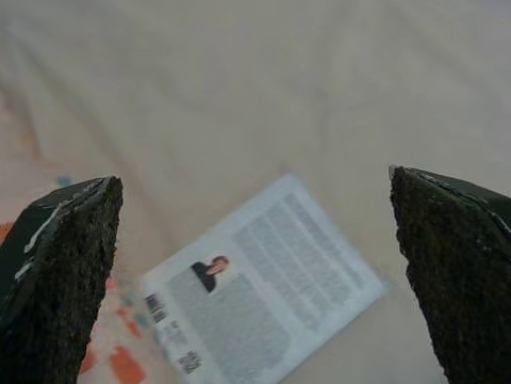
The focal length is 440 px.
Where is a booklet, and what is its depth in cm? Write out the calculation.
Location: (263, 288)
Endpoints: (203, 236), (306, 359)
Size in pixels = sqrt((306 - 203)^2 + (359 - 236)^2) = 160 px
Actual size ≈ 13.9 cm
Distance = focal length * actual size / size in pixels = 440 * 13.9 / 160 = 38.2 cm
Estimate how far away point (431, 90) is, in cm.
50.6
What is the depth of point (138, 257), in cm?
44.3
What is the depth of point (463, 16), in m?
0.566
